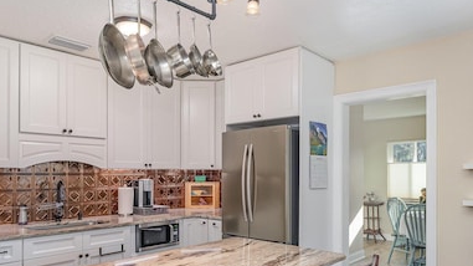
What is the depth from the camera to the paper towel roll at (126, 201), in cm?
379.2
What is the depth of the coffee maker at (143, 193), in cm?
398.8
